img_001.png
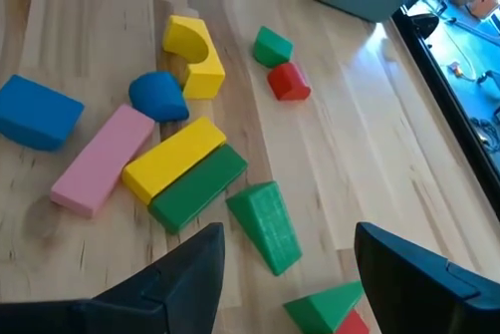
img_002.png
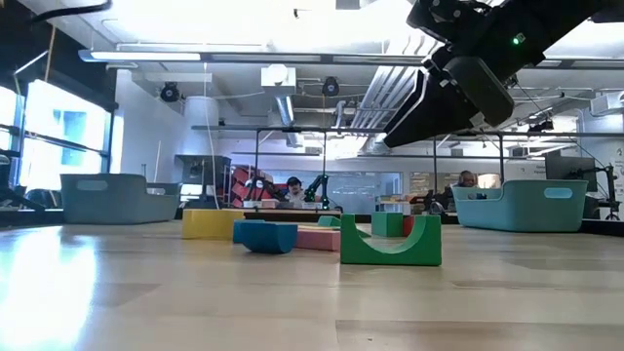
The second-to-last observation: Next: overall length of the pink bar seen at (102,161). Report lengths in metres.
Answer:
0.076 m
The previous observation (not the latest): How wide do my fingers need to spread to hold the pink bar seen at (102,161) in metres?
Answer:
0.025 m
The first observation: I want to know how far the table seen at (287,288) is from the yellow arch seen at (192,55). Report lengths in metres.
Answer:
0.200 m
